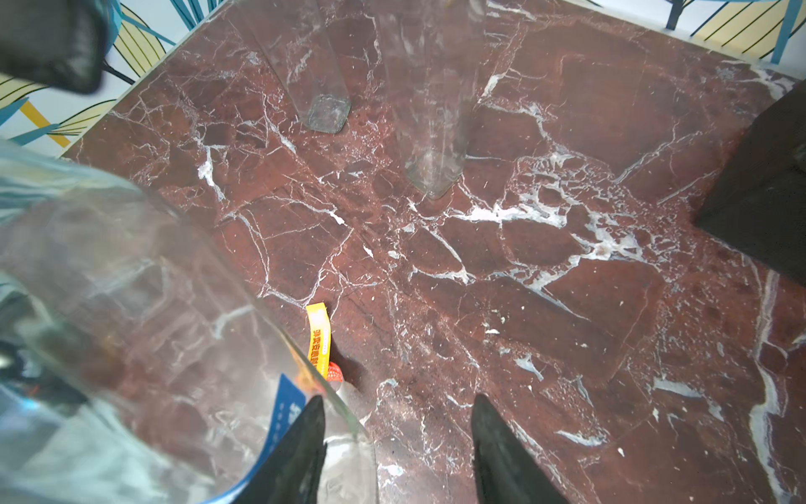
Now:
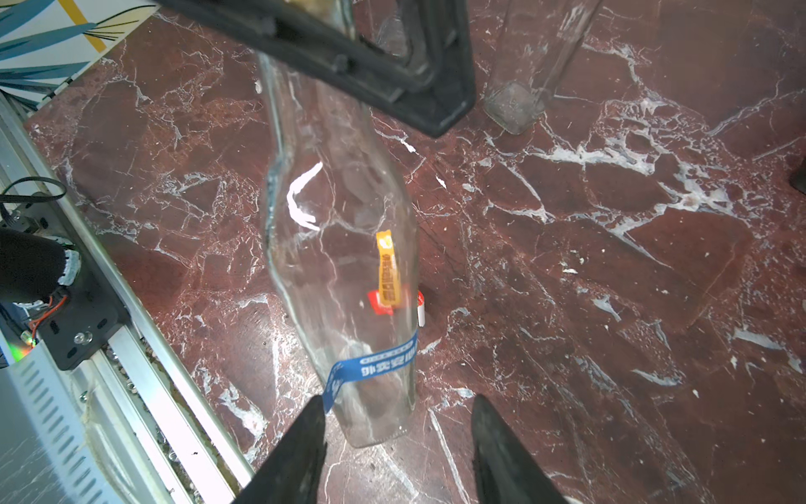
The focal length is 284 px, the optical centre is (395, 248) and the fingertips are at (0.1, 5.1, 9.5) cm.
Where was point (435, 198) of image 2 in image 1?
[363, 267]
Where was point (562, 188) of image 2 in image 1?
[481, 248]
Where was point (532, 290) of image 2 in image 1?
[456, 354]
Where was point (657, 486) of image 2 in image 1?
out of view
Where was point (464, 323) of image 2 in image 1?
[393, 395]
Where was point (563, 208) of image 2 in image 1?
[483, 268]
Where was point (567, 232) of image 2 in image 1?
[488, 292]
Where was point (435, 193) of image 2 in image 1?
[363, 263]
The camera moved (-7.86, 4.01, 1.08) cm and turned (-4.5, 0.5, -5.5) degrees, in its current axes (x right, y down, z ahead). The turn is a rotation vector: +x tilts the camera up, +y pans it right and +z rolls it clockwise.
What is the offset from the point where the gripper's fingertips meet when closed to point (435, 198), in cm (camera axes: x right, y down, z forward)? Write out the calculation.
In image 1: (363, 267)
Lens distortion: small
With the camera's turn undone = (363, 267) rotated by (4.5, -0.5, 5.5) degrees = (360, 241)
Disparity in x = 360 - 435 = -75 px
Pixels from centre = 360 - 395 = -35 px
Depth = (focal length * move right - pixels from centre * move ahead) / disparity = (284 * (-7.86) - (-35) * 1.08) / (-75) = (-2232.24 - (-37.8)) / (-75) = -2194.44 / (-75) = 29.3 cm
Right of the camera: about 4.1 cm
Down from the camera: about -4.8 cm
Offset = (right, down, depth) - fingertips = (4.1, -4.8, 29.3) - (0.1, 5.1, 9.5) = (4.0, -9.9, 19.8) cm
Between the fingers? no
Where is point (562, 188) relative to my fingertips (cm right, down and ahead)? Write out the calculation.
In image 1: (481, 248)
Lens distortion: small
With the camera's turn undone = (481, 248) rotated by (4.5, -0.5, 5.5) degrees = (479, 234)
Disparity in x = 479 - 562 = -83 px
Pixels from centre = 479 - 395 = 84 px
Depth = (focal length * move right - pixels from centre * move ahead) / disparity = (284 * (-7.86) - 84 * 1.08) / (-83) = (-2232.24 - 90.72) / (-83) = -2322.96 / (-83) = 28.0 cm
Right of the camera: about 16.5 cm
Down from the camera: about -5.5 cm
Offset = (right, down, depth) - fingertips = (16.5, -5.5, 28.0) - (0.1, 5.1, 9.5) = (16.4, -10.6, 18.5) cm
Between the fingers? no
